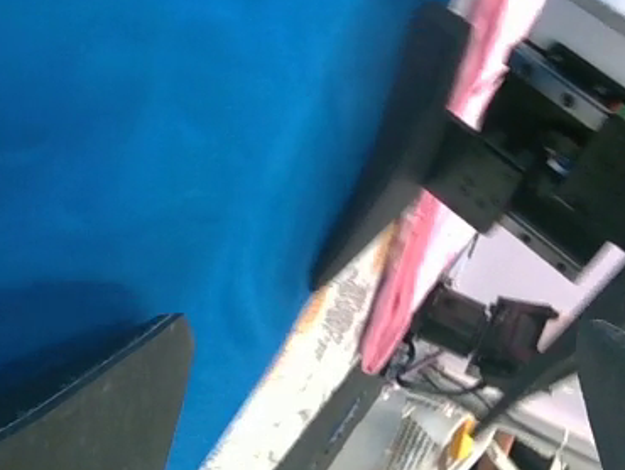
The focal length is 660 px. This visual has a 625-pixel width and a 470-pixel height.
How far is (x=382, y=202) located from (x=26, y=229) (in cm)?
17.1

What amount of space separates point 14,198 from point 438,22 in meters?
0.170

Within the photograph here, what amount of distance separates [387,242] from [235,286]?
212mm

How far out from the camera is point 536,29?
0.770 ft

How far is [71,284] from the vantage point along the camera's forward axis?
0.136 metres

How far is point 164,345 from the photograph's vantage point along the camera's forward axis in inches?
5.45

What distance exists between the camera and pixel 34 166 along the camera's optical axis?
0.115 m

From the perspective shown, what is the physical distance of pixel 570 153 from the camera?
0.250 m

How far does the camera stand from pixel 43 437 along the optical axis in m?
0.092

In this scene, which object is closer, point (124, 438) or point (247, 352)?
point (124, 438)

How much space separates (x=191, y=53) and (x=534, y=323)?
0.547 m

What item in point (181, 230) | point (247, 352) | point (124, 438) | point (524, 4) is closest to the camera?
point (124, 438)

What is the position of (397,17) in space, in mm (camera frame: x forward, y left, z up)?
(236, -31, 77)

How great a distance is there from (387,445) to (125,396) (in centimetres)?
100.5

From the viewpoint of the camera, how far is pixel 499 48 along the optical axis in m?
0.392

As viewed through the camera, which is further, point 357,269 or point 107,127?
point 357,269

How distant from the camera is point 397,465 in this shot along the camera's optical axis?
1162mm

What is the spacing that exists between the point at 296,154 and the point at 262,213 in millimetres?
22

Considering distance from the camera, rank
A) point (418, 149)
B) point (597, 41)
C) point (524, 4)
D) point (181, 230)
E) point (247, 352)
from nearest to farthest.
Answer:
point (181, 230) < point (597, 41) < point (247, 352) < point (418, 149) < point (524, 4)

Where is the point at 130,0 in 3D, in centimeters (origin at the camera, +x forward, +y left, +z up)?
(11.9, 3.1, 4.0)

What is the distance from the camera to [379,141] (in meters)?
0.265

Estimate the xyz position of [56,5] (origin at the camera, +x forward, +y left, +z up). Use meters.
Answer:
(0.105, 0.038, 0.035)

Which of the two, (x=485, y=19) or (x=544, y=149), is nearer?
(x=544, y=149)
